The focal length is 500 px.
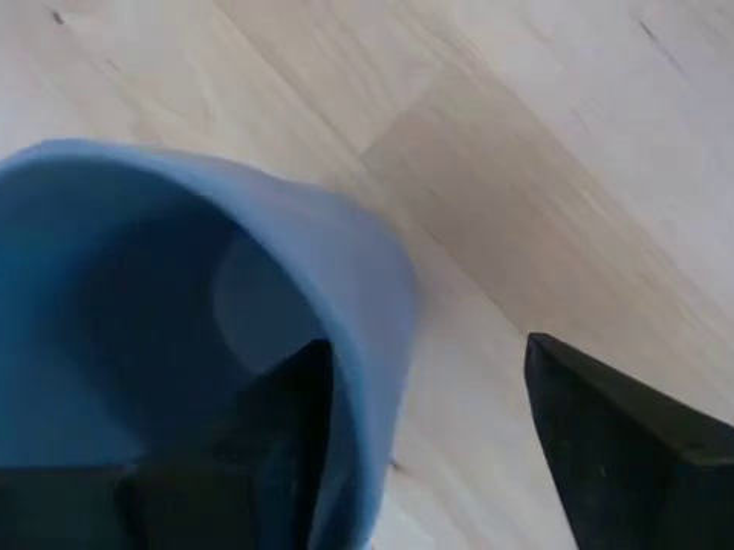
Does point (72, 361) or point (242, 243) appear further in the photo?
point (242, 243)

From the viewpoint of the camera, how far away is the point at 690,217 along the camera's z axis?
0.13m

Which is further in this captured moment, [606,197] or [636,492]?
[606,197]

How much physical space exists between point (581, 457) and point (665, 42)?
112 millimetres

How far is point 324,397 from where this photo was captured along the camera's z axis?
9.0 cm

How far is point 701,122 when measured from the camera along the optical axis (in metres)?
0.13

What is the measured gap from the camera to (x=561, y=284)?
145mm

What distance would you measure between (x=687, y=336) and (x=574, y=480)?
8.0cm

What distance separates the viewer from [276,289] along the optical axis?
168 millimetres

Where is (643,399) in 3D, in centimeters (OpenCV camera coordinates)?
(4.1, 1.8, 7.2)

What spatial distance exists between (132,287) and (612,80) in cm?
15.4

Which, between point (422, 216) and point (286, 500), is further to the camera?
point (422, 216)

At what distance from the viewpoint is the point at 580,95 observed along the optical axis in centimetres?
13.5

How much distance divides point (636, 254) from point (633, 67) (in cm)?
5.1

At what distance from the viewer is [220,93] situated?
0.544 feet

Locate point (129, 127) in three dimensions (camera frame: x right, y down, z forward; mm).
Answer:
(-85, -53, 178)

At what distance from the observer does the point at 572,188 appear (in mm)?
140

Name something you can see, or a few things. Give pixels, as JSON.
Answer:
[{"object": "rim wall", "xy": [376, 330]}]
